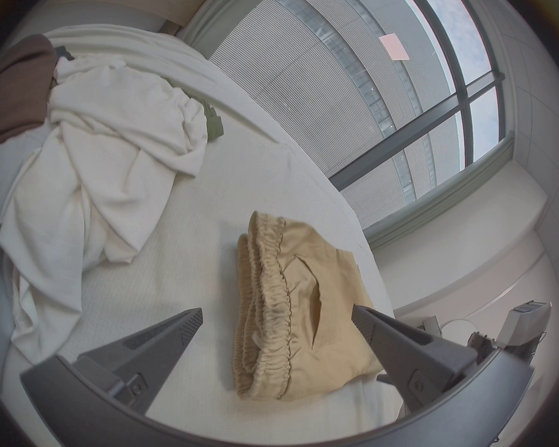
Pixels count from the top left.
In this picture, how far from the camera is point 367,209? Answer in a sentence.
Answer:
The distance from the camera to point 367,209 comes out to 1.630 m.
What's the depth of point 381,185 in this frame? Answer in a sentence.
Answer:
Point 381,185 sits 1.457 m from the camera.
depth from camera for point 195,218
Answer in a sentence.
Answer:
Point 195,218 appears at a camera distance of 0.145 m.
How far does point 205,96 lie from the point of view of this shot? Answer in a sentence.
Answer:
The photo places point 205,96 at a depth of 0.282 m.
